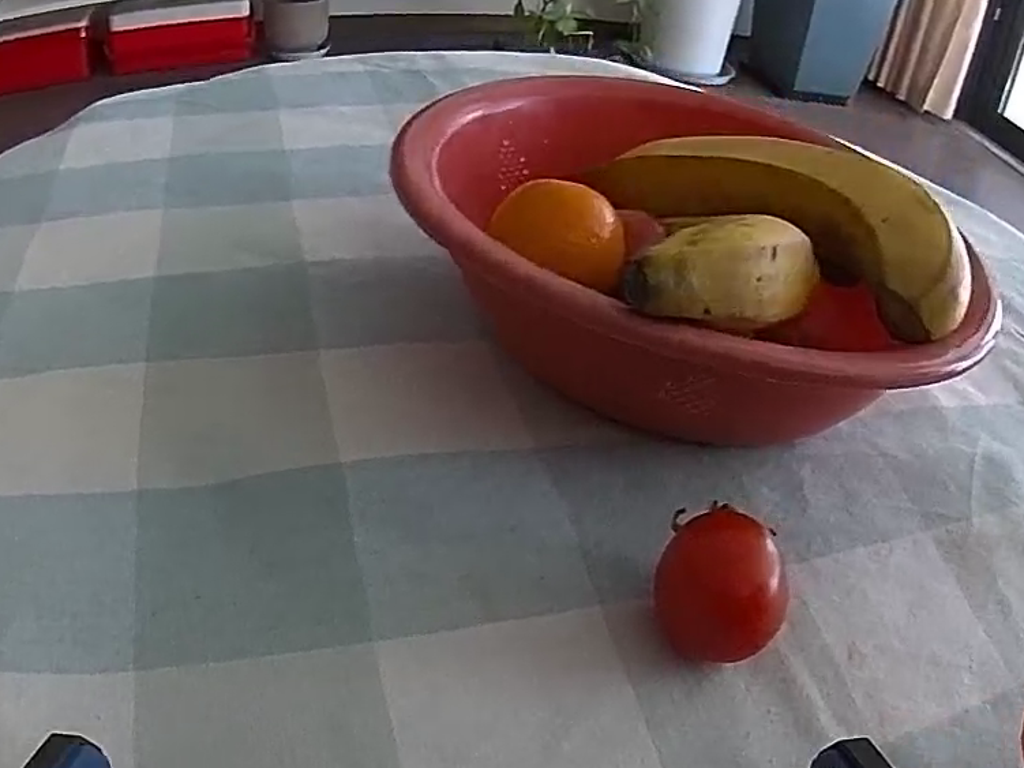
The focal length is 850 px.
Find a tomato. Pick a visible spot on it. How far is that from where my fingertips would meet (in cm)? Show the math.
Where the fingertips would meet: pixel (455, 725), depth: about 13.1 cm
Tomato: pixel (721, 570), depth: about 17.5 cm
Ahead = object depth - fingertip depth = 17.5 - 13.1 = 4.4 cm
Right of the fingertips: about 5.7 cm
Down from the fingertips: about -2.1 cm
Total distance = sqrt(ahead^2 + right^2 + down^2) = sqrt(4.4^2 + 5.7^2 + (-2.1)^2) = 7.5 cm
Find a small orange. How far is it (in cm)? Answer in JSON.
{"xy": [562, 225], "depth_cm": 21.1}
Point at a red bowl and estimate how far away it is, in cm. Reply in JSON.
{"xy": [479, 120], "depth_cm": 27.4}
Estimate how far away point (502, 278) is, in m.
0.191
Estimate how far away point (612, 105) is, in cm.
30.2
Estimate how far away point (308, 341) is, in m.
0.258
